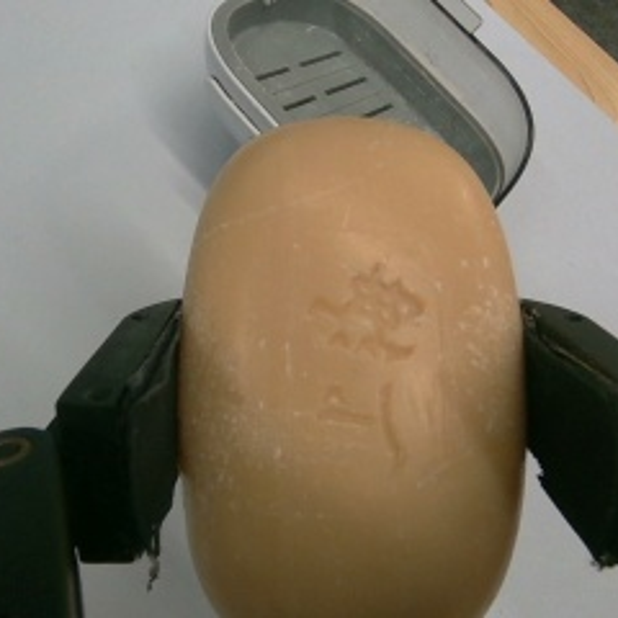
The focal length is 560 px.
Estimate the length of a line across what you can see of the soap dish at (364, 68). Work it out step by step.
Actual size ≈ 11.7 cm
Edges: (207, 41), (531, 115)
Size in the image = √((531 - 207)² + (115 - 41)²) = 332 px
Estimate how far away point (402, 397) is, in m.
0.076
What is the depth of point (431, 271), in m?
0.082
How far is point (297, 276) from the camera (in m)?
0.080
